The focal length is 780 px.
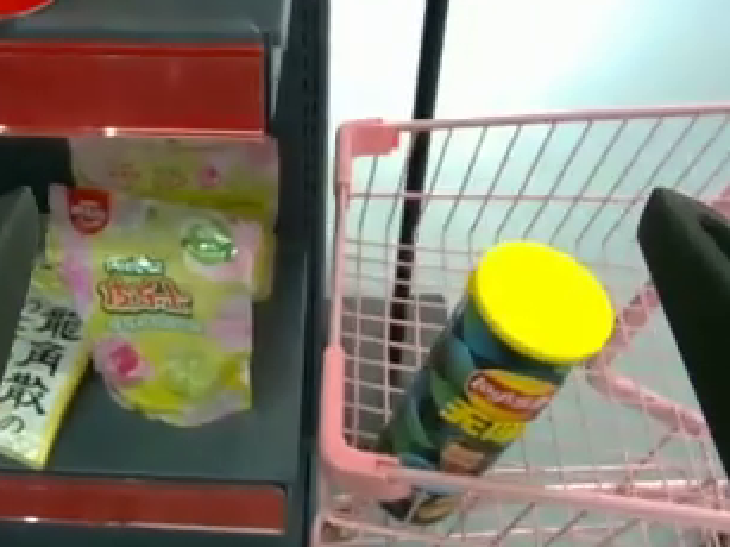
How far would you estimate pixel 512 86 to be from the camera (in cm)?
204.2

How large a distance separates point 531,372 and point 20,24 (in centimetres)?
28.2

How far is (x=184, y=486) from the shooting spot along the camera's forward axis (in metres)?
0.636

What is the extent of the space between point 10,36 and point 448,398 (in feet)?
0.922

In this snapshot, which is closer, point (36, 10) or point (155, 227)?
point (36, 10)

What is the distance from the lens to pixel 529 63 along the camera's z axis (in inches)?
82.64

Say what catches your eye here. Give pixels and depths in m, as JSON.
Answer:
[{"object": "green-and-black cart tube", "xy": [488, 386], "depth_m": 0.404}]

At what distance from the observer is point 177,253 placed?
566 millimetres

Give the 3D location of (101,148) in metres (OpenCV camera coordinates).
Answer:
(-0.217, -0.102, 0.614)

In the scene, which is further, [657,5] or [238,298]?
[657,5]

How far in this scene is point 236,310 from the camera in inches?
22.90

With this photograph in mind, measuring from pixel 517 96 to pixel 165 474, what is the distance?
158.8 cm

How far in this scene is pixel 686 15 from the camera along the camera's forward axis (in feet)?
7.412

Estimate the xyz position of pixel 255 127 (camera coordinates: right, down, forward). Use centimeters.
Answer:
(-4.8, -6.4, 33.5)

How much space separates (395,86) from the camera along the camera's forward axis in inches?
70.85

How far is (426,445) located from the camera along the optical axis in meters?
0.461

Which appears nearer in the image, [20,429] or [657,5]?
[20,429]

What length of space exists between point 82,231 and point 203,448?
21.1 cm
